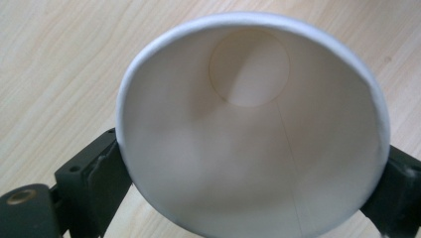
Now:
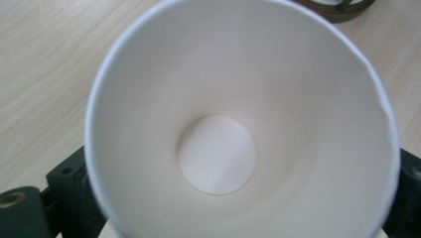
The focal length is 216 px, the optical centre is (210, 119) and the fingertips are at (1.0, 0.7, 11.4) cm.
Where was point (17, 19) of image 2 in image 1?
[61, 6]
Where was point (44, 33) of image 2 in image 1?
[85, 17]
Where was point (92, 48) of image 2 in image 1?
[128, 27]
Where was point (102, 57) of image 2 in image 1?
[139, 35]
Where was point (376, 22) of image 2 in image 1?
out of view
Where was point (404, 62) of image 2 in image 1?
out of view
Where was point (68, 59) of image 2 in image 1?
[109, 40]
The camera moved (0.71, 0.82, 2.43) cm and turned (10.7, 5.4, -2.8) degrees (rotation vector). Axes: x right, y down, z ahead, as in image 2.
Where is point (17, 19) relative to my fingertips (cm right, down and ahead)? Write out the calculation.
Match in image 1: (61, 6)
Lens distortion: small
Corrected for the turn = (61, 6) rotated by (-10.7, -5.4, 2.8) degrees = (48, 40)
Shift in x = 48 - 17 = 31 px
Pixels from centre = 48 - 210 = -162 px
Depth = (focal length · move right - pixels from centre · move ahead) / shift = (216 · 0.71 - (-162) · 2.43) / 31 = (153.36 - (-393.66)) / 31 = 547.02 / 31 = 17.6 cm
Right of the camera ≈ -15.9 cm
Down from the camera ≈ -8.2 cm
From the fingertips = (right, down, depth) - fingertips = (-15.9, -8.2, 17.6) - (1.0, 0.7, 11.4) = (-16.9, -8.9, 6.2) cm
Would closing now pinch that exact spot? no
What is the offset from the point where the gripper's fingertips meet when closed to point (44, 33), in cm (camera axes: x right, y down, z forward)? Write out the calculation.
Match in image 1: (85, 17)
Lens distortion: small
Corrected for the turn = (85, 17) rotated by (-10.7, -5.4, 2.8) degrees = (71, 52)
Shift in x = 71 - 44 = 27 px
Pixels from centre = 71 - 210 = -139 px
Depth = (focal length · move right - pixels from centre · move ahead) / shift = (216 · 0.71 - (-139) · 2.43) / 27 = (153.36 - (-337.77)) / 27 = 491.13 / 27 = 18.2 cm
Right of the camera ≈ -14.2 cm
Down from the camera ≈ -7.3 cm
From the fingertips = (right, down, depth) - fingertips = (-14.2, -7.3, 18.2) - (1.0, 0.7, 11.4) = (-15.2, -8.0, 6.8) cm
Would closing now pinch that exact spot? no
